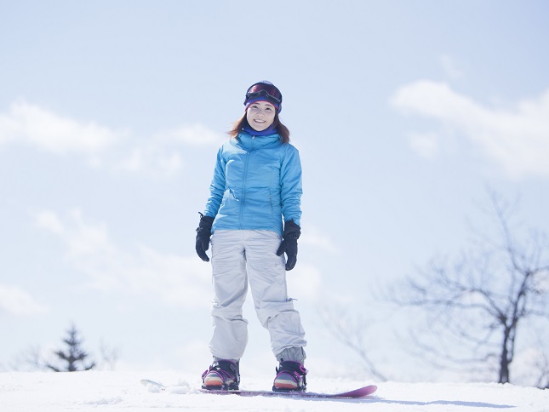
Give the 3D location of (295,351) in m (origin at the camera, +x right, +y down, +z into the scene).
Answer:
(0.13, 0.91, 3.59)

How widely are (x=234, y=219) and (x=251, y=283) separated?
17.1 inches

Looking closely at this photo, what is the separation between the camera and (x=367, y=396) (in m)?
3.45

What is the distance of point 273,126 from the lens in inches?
158

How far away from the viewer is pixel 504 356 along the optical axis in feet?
36.4

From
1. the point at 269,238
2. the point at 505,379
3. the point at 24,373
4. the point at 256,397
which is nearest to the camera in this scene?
the point at 256,397

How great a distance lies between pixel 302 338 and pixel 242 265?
0.61m

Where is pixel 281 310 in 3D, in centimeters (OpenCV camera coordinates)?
(4, 66, 362)

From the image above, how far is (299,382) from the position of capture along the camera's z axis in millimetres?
3488

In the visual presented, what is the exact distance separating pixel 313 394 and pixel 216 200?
150cm

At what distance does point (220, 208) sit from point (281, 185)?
441mm

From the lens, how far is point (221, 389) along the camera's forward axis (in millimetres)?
3599

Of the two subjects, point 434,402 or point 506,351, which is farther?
point 506,351

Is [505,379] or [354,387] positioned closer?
[354,387]

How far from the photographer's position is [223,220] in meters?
3.81

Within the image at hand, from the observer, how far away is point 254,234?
370cm

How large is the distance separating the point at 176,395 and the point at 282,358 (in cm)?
74

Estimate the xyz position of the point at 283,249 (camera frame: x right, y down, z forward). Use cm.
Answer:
(6, 28, 369)

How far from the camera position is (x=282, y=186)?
3.85 meters

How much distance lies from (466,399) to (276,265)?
1370 millimetres

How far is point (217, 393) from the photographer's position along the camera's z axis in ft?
11.1

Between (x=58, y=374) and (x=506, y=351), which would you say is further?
(x=506, y=351)

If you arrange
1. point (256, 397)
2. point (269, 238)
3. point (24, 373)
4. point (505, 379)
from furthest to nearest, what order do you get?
1. point (505, 379)
2. point (24, 373)
3. point (269, 238)
4. point (256, 397)
